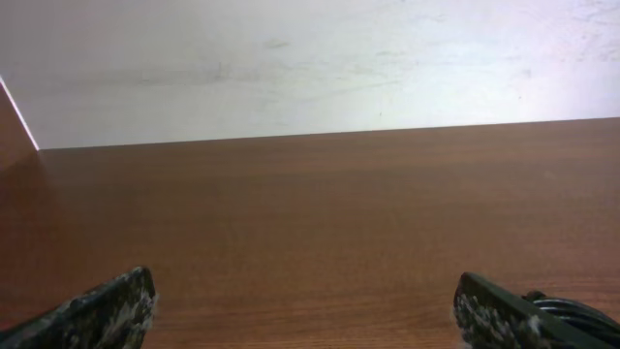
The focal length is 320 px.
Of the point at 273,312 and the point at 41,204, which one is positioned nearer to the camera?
the point at 273,312

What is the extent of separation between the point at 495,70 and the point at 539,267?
399 mm

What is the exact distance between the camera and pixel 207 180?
19.34 inches

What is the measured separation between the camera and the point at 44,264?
1.146 feet

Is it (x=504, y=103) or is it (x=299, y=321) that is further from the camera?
(x=504, y=103)

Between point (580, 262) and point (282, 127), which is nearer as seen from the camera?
point (580, 262)

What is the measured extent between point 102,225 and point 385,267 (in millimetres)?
359

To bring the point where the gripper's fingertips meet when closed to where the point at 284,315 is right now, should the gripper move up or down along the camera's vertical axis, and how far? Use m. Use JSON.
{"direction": "down", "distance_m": 0.091}

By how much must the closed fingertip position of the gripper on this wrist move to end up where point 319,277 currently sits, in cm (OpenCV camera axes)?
(0.9, 6.9, 21.8)

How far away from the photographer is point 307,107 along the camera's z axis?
0.601 m

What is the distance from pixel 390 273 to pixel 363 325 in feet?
0.213

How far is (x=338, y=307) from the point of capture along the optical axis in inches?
11.12

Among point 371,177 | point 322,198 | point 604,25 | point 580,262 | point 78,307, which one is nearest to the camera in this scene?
point 78,307

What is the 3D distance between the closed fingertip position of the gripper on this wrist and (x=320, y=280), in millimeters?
226

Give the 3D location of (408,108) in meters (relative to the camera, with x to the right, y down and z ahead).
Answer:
(0.187, -0.129, 0.605)

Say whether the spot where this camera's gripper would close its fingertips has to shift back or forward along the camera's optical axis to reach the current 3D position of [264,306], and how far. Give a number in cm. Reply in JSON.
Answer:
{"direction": "forward", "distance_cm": 19.2}

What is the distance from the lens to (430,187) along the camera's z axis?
441mm

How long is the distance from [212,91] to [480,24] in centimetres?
48.6

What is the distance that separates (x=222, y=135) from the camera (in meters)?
0.628

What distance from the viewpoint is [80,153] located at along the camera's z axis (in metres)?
0.612

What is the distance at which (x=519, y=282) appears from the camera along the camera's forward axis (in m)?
0.295

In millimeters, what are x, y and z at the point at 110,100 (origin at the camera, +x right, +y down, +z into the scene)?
(-378, -141, 589)

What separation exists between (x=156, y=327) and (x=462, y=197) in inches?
15.05

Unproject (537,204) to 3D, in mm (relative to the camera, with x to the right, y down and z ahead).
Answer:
(287, 37, 395)

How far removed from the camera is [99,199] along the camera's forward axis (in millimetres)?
463

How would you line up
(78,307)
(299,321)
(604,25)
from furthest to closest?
(604,25)
(299,321)
(78,307)

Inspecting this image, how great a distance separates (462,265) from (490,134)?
36.1 centimetres
